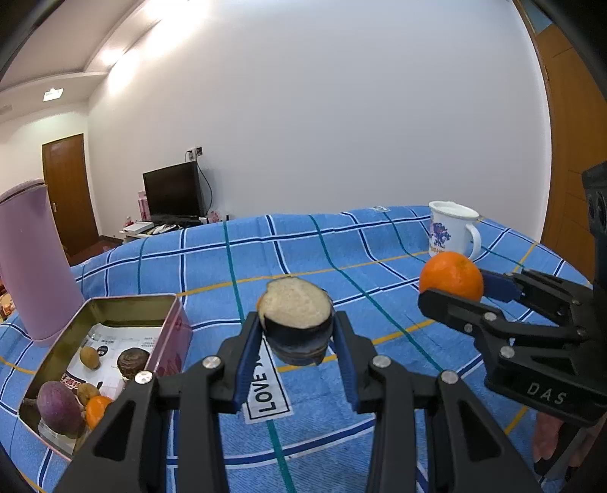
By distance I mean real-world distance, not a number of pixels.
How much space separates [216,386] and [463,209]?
44.7 cm

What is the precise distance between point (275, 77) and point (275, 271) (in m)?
1.420

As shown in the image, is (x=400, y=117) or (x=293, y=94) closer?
(x=400, y=117)

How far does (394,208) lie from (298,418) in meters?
0.442

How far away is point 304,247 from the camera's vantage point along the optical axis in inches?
14.97

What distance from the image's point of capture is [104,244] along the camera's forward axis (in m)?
2.776

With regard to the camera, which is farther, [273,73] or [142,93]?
[142,93]

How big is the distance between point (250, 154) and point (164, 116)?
1.088 meters

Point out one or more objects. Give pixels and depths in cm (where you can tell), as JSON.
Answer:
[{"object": "small tan fruit", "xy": [90, 357]}, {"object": "small orange citrus", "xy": [97, 410]}, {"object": "open rectangular pink metal tin", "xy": [114, 353], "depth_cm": 18.8}, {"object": "blue plaid cloth", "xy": [323, 243], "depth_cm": 38.8}, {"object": "brown ridged round fruit", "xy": [133, 362], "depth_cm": 15.4}, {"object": "purple-red oval fruit", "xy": [59, 408]}]

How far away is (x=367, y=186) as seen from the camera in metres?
1.246

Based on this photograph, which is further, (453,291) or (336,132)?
(336,132)

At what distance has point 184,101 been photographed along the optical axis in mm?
1429

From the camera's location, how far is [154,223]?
6.262 feet

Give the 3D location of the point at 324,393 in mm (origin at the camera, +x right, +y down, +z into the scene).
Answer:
(22, 109, 164)

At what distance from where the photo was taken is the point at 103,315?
0.718ft

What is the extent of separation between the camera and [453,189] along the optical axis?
3.413 feet

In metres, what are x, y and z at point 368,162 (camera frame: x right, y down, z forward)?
(0.398, -0.546, 1.186)

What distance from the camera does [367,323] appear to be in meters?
0.239
